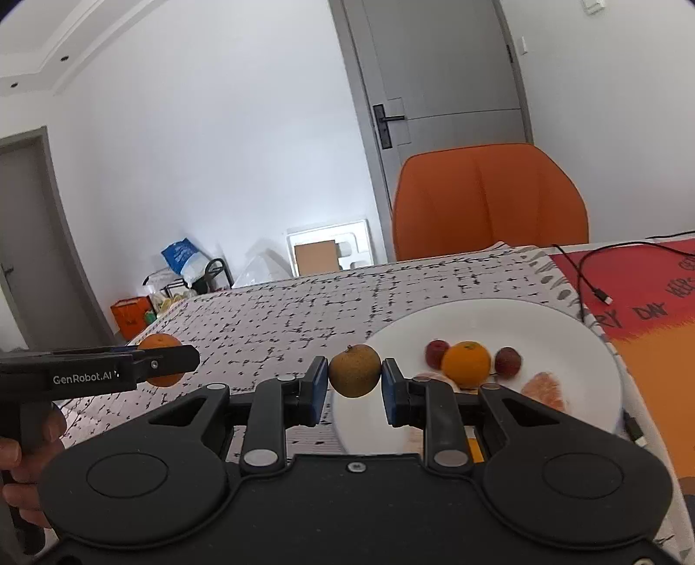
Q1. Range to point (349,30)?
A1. The depth is 126.8 cm.

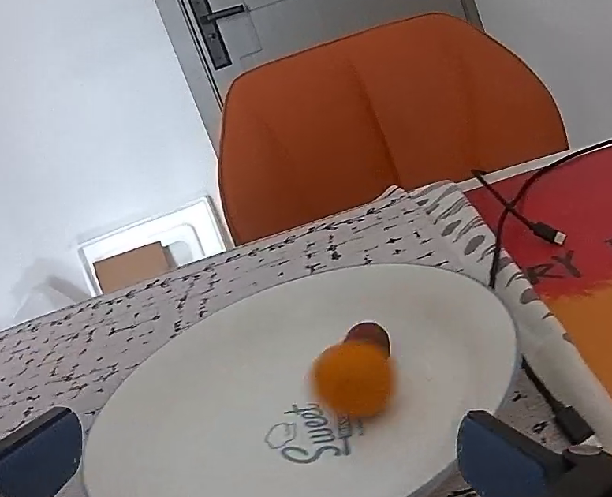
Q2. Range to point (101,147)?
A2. The depth is 172.1 cm.

